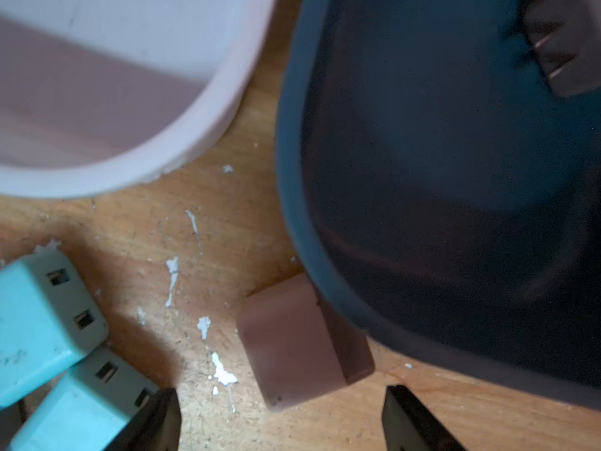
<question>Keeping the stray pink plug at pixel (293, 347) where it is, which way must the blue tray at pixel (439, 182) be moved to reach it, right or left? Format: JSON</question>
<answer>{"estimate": "left"}</answer>
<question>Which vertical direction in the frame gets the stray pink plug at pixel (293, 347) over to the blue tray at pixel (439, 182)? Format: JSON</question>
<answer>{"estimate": "up"}</answer>
